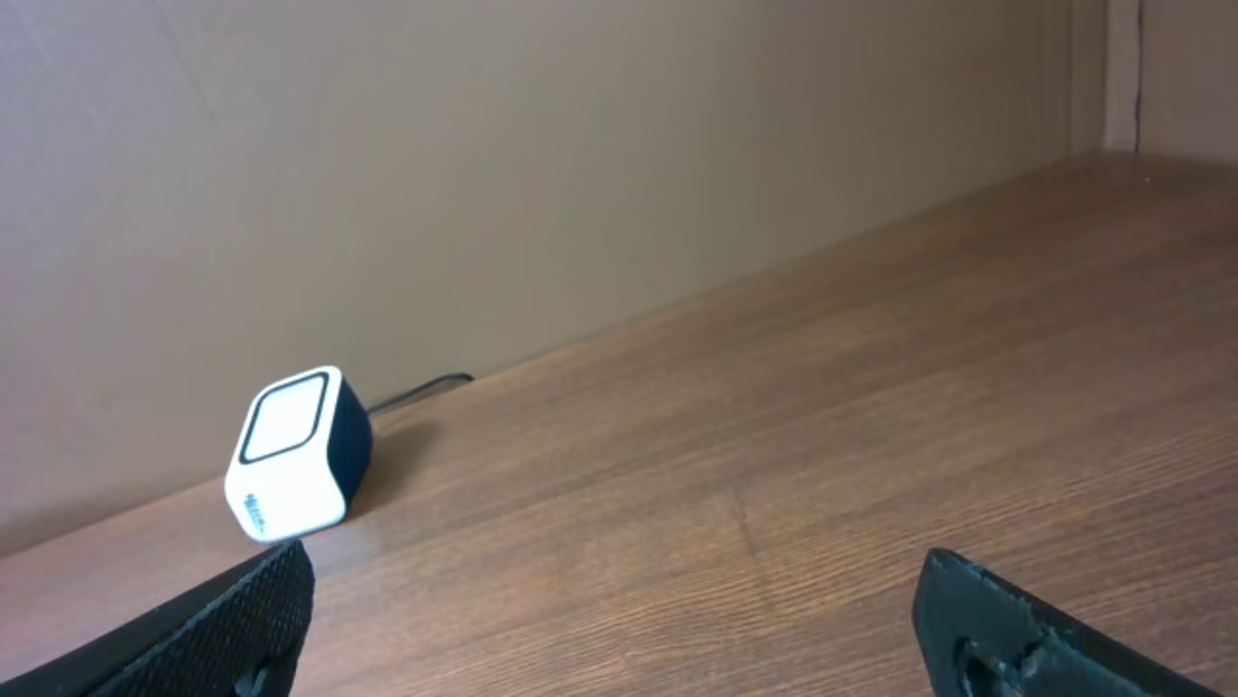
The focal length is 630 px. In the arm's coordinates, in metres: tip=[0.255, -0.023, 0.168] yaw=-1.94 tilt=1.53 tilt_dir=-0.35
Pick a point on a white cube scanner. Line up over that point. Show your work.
White cube scanner: at (298, 465)
Where the gripper would land: below the image
Gap right in the image: about -0.296 m
Gap up in the image: about 0.305 m
Image right, in the arm's axes = (cos(yaw), sin(yaw)) = (cos(-1.94), sin(-1.94)) = (-0.361, -0.933)
Image up, in the arm's axes = (-sin(yaw), cos(yaw)) = (0.933, -0.361)
Move = gap right * image right + gap up * image up = -0.296 * (-0.361, -0.933) + 0.305 * (0.933, -0.361) = (0.391, 0.166) m
New position = tip + move = (0.255, -0.023) + (0.391, 0.166) = (0.646, 0.143) m
Distance to move = sqrt(0.391^2 + 0.166^2) = 0.425 m
Lined up to begin with (within 0.02 m)? 0.425 >= 0.02, so no
